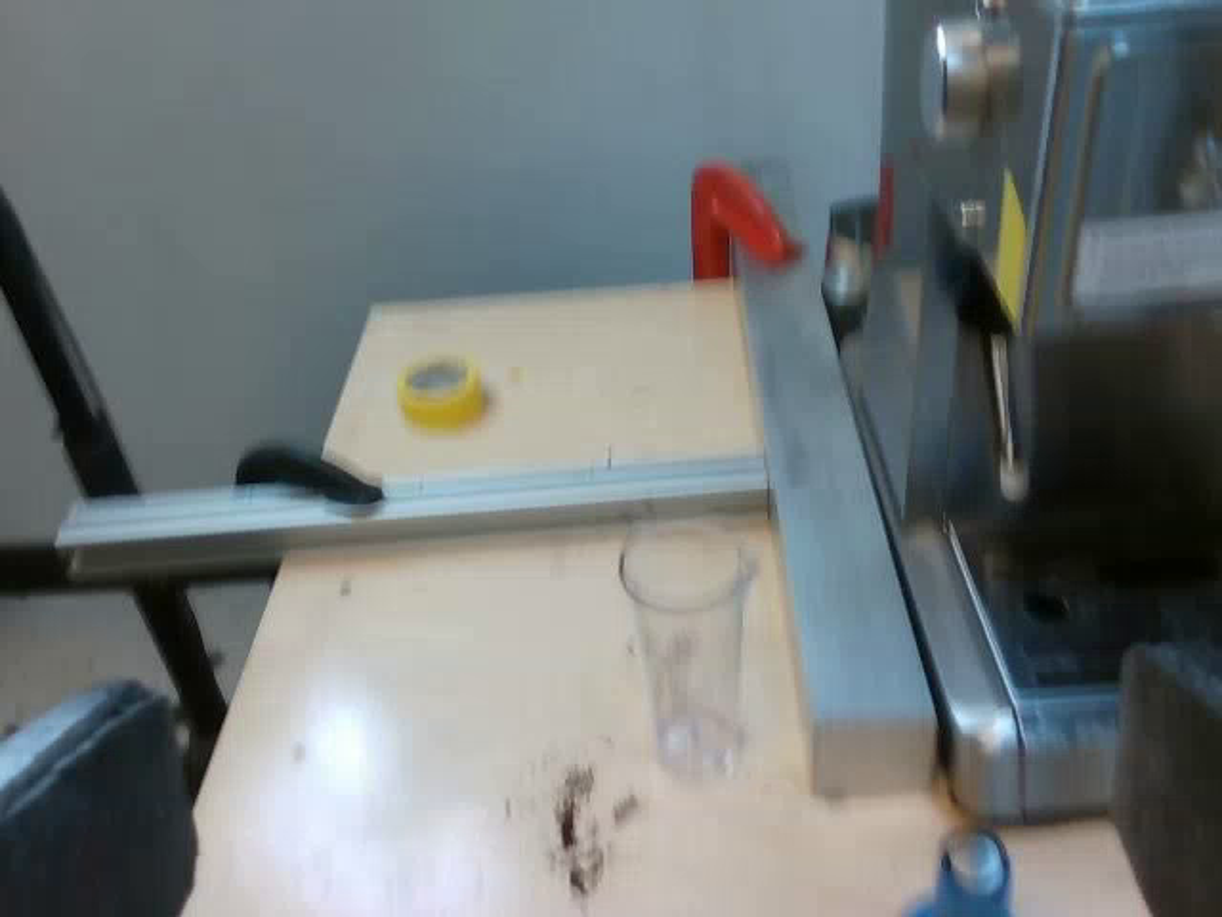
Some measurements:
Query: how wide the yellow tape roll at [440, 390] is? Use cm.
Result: I'd estimate 5.5 centimetres.
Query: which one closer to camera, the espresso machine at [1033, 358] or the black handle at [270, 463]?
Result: The espresso machine is closer to the camera.
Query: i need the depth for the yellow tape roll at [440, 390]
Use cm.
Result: 76.1 centimetres.
